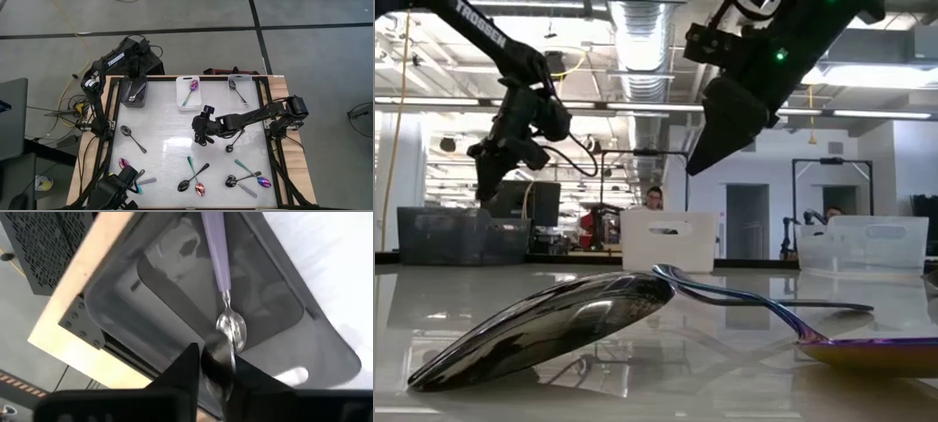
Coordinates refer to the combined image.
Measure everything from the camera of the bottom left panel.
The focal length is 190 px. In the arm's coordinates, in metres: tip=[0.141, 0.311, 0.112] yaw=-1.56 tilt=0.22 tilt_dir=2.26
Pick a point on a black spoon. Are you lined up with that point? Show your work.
Black spoon: at (219, 361)
Where the gripper would land: (215, 285)
Gap right in the image ≈ 0.008 m
Gap up in the image ≈ 0.010 m (as if seen from straight overhead; perspective puts the point's pixel below the landing spot)
Image right, in the arm's axes = (cos(yaw), sin(yaw)) = (cos(-1.56), sin(-1.56)) = (0.011, -1.000)
Image up, in the arm's axes = (-sin(yaw), cos(yaw)) = (1.000, 0.011)
Move = gap right × image right + gap up × image up = 0.008 × (0.011, -1.000) + 0.010 × (1.000, 0.011) = (0.010, -0.008) m
Goal = tip + move = (0.141, 0.311) + (0.010, -0.008) = (0.151, 0.303) m
Length of the move = √(0.010² + (-0.008)²) = 0.013 m
Lined up (within 0.02 m)? 0.013 < 0.02, so yes
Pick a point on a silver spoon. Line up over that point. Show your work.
Silver spoon: at (232, 325)
Where the gripper would land: (215, 285)
Gap right in the image ≈ 0.024 m
Gap up in the image ≈ -0.050 m
Image right, in the arm's axes = (cos(yaw), sin(yaw)) = (cos(-1.56), sin(-1.56)) = (0.011, -1.000)
Image up, in the arm's axes = (-sin(yaw), cos(yaw)) = (1.000, 0.011)
Move = gap right × image right + gap up × image up = 0.024 × (0.011, -1.000) + (-0.050) × (1.000, 0.011) = (-0.050, -0.025) m
Goal = tip + move = (0.141, 0.311) + (-0.050, -0.025) = (0.091, 0.286) m
Length of the move = √((-0.050)² + (-0.025)²) = 0.056 m
Lined up before moving (within 0.02 m)? 0.056 ≥ 0.02, so no
